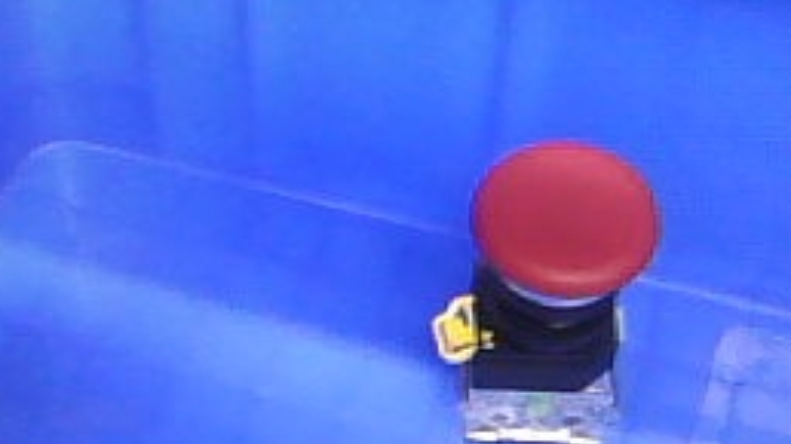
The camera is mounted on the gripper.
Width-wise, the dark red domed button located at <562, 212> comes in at four centimetres.
